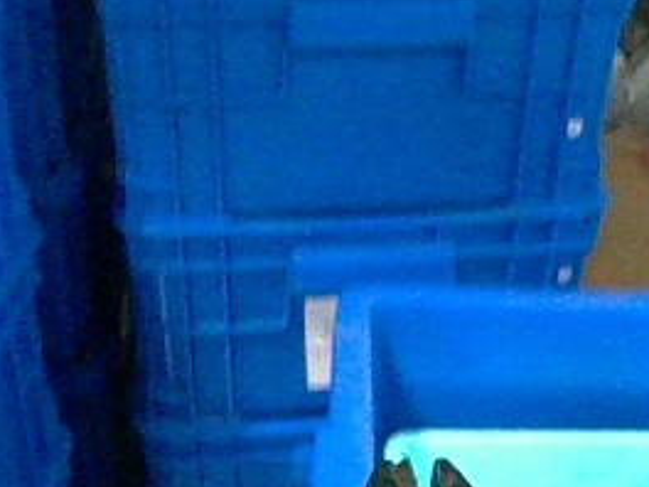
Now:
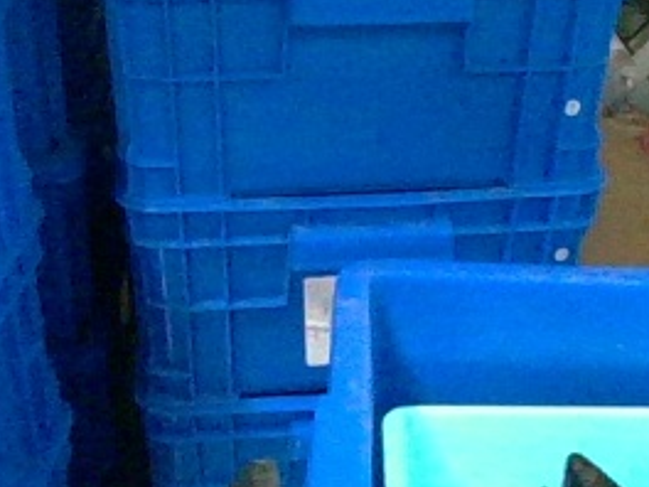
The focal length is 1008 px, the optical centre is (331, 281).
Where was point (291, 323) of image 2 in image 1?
[292, 345]
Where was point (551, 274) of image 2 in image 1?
[552, 297]
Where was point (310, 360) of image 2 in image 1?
[312, 382]
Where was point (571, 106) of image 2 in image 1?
[573, 128]
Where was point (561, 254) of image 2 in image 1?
[564, 274]
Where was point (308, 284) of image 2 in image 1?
[309, 305]
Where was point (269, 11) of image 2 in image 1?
[267, 32]
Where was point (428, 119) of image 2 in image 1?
[429, 139]
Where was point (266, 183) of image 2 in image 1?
[266, 205]
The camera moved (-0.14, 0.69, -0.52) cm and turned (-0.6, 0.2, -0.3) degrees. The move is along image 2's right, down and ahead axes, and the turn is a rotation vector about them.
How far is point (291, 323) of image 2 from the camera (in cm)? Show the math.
In image 1: (292, 345)
Lens distortion: small
Without the rotation = (292, 345) rotated by (0.6, -0.2, 0.3) degrees = (288, 334)
Disparity in y = 334 − 323 = 11 px
Pixels from centre = 334 − 281 = 53 px
Depth = (focal length × move down − pixels from centre × move ahead) / disparity = (1008 × 0.69 − 53 × (-0.52)) / 11 = (695.52 − (-27.56)) / 11 = 723.08 / 11 = 65.7 cm
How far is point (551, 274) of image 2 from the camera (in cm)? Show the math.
In image 1: (552, 297)
Lens distortion: small
Without the rotation = (552, 297) rotated by (0.6, -0.2, 0.3) degrees = (548, 288)
Disparity in y = 288 − 274 = 14 px
Pixels from centre = 288 − 281 = 7 px
Depth = (focal length × move down − pixels from centre × move ahead) / disparity = (1008 × 0.69 − 7 × (-0.52)) / 14 = (695.52 − (-3.64)) / 14 = 699.16 / 14 = 49.9 cm
